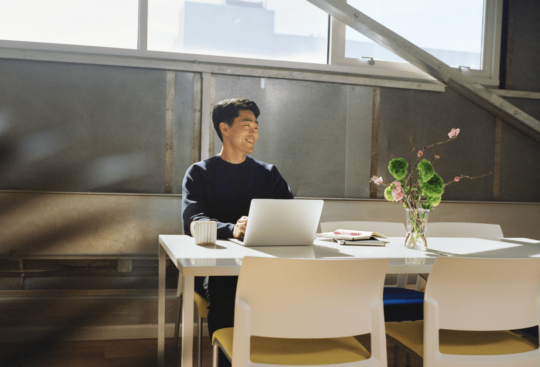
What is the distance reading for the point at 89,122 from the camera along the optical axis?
117 inches

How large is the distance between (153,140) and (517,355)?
2.54m

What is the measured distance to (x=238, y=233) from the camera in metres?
1.82

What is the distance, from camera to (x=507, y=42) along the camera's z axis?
3652mm

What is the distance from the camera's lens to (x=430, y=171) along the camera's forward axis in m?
1.76

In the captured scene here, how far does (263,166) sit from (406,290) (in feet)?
3.53

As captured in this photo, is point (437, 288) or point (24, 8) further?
point (24, 8)

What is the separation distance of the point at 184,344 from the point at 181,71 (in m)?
2.29

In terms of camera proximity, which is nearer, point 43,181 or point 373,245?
point 373,245

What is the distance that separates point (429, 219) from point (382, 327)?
2.41 meters

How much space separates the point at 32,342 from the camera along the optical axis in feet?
9.12

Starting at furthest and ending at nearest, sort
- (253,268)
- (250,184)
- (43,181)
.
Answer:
1. (43,181)
2. (250,184)
3. (253,268)

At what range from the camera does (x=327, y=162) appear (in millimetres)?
3311

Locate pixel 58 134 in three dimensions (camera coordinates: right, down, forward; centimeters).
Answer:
(-148, -34, 291)

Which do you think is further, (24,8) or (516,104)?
(516,104)

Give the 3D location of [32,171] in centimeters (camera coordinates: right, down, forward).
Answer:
(-163, -8, 288)

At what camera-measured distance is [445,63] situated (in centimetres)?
365

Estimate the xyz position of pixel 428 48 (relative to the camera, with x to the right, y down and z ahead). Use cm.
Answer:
(137, -116, 360)

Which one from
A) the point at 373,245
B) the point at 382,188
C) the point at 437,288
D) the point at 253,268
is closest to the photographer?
the point at 253,268

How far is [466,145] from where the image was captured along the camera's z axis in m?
3.52

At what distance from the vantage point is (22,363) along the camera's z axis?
240 cm

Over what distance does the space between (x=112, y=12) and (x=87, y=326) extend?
227cm

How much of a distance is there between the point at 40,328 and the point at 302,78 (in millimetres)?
2610
